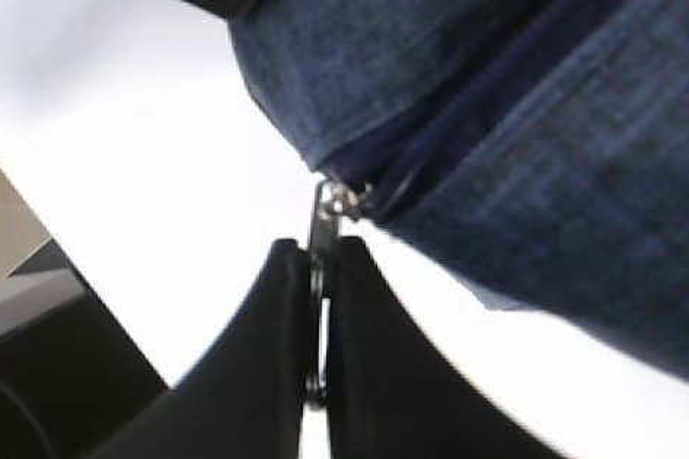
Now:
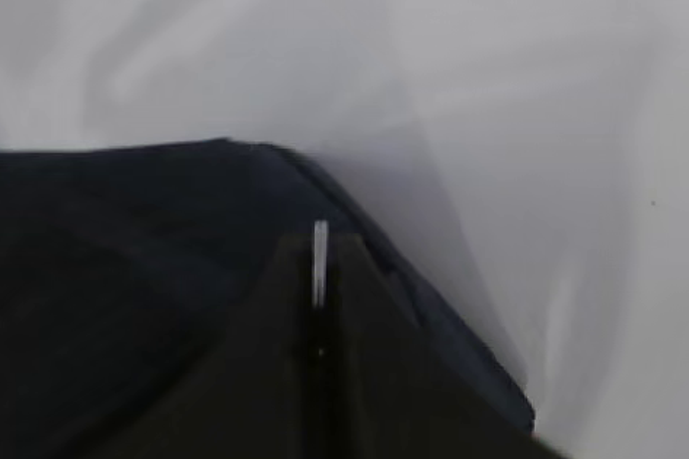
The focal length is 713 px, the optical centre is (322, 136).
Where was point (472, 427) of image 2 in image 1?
on the gripper
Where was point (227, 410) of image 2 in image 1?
on the gripper
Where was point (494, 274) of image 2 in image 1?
out of view
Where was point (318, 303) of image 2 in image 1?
on the gripper
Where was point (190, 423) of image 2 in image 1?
on the gripper
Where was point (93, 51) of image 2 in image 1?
out of view
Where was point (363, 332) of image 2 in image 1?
on the gripper
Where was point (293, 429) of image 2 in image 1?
on the gripper
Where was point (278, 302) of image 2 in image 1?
on the gripper
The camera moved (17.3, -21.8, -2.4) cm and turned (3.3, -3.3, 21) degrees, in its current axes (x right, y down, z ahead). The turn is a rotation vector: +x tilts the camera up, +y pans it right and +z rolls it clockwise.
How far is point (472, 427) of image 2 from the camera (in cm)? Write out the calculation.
Match in image 1: it moves with the camera, so can't triangulate
Depth by eye ~ 6.8 cm
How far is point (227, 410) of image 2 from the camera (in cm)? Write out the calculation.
Match in image 1: it moves with the camera, so can't triangulate
Depth by eye ~ 7.1 cm
